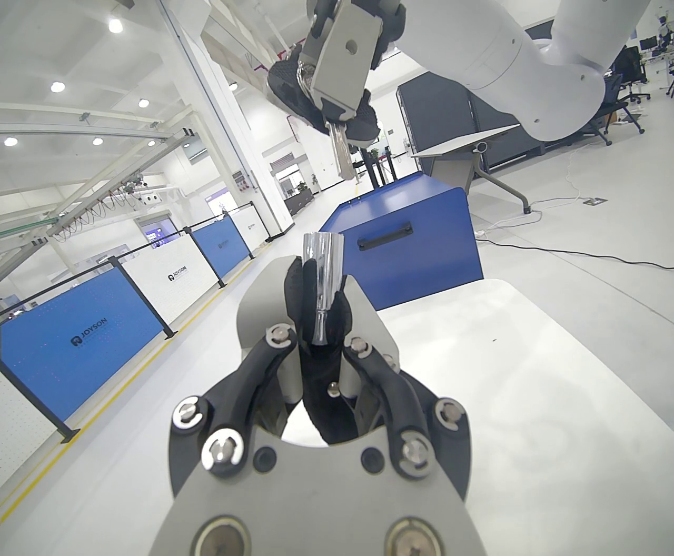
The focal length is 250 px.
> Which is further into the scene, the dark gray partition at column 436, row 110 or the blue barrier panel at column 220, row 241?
the blue barrier panel
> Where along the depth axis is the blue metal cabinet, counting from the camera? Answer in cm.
around 63.0 centimeters
